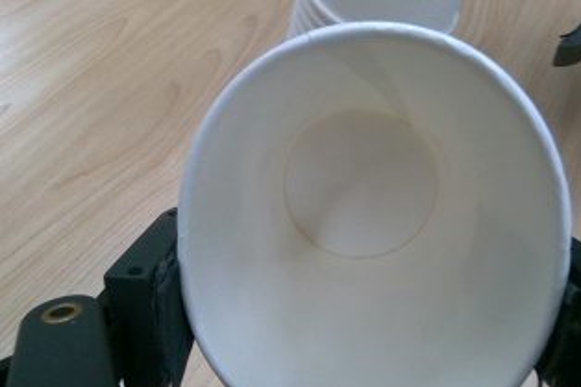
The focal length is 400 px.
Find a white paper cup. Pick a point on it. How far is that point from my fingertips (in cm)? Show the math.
Where the fingertips would meet: pixel (339, 229), depth: about 11.2 cm
White paper cup: pixel (376, 208), depth: about 11.5 cm
Ahead = object depth - fingertip depth = 11.5 - 11.2 = 0.3 cm
Right of the fingertips: about 1.1 cm
Down from the fingertips: about -0.6 cm
Total distance = sqrt(ahead^2 + right^2 + down^2) = sqrt(0.3^2 + 1.1^2 + (-0.6)^2) = 1.3 cm
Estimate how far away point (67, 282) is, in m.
0.191
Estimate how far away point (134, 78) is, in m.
0.252
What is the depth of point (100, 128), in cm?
23.2
